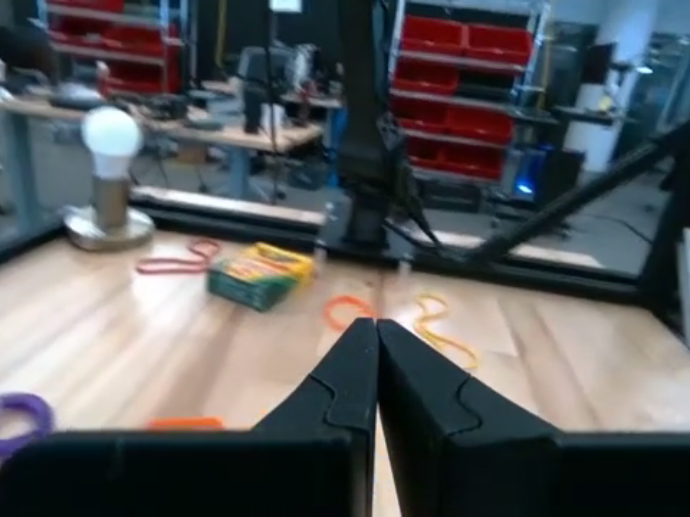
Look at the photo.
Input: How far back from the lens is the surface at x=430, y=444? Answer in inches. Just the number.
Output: 2.6
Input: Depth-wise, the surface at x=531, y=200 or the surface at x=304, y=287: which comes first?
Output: surface at x=304, y=287
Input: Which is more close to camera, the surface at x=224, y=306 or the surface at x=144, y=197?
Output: surface at x=224, y=306
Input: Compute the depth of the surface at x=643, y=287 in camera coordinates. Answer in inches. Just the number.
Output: 22.8
